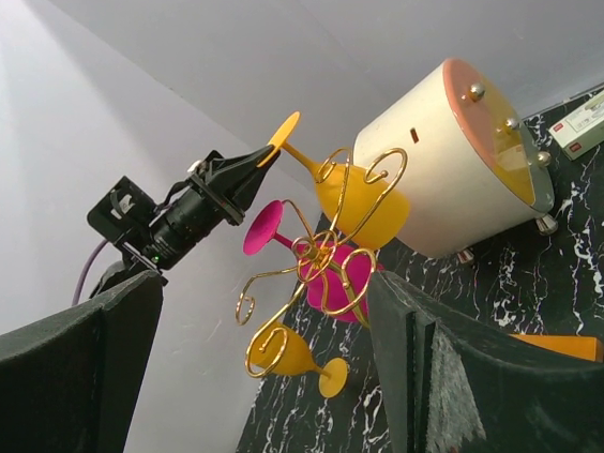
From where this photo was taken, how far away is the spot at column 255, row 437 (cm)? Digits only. 86.7
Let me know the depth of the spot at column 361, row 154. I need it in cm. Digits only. 61.2
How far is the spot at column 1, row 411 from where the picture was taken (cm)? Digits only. 5.9
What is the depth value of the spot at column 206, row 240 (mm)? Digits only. 1000
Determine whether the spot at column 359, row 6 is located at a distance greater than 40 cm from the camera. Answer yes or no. Yes
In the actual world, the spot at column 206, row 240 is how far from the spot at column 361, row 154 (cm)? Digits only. 51.8
